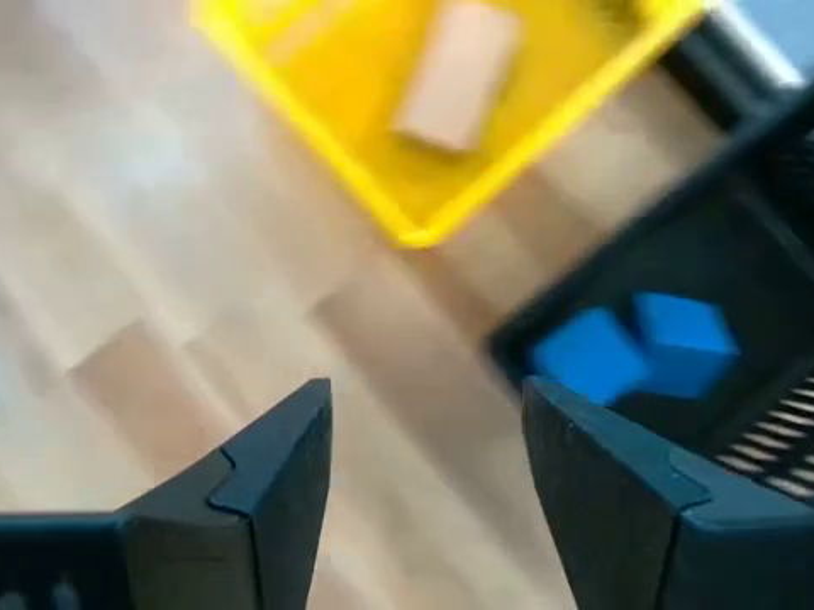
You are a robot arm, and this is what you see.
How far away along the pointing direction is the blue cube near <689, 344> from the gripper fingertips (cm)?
9.1 cm more.
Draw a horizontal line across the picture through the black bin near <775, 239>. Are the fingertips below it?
Yes.
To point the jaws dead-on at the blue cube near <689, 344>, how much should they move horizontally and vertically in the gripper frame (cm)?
Shift 10.6 cm right and 2.9 cm down.
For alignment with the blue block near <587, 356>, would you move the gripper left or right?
Should be right.
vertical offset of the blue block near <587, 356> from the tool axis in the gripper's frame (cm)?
It's 2.9 cm down.
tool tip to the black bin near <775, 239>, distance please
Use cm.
That's about 20.3 cm.
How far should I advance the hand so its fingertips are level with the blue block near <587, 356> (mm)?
The blue block near <587, 356> is 81 mm ahead.
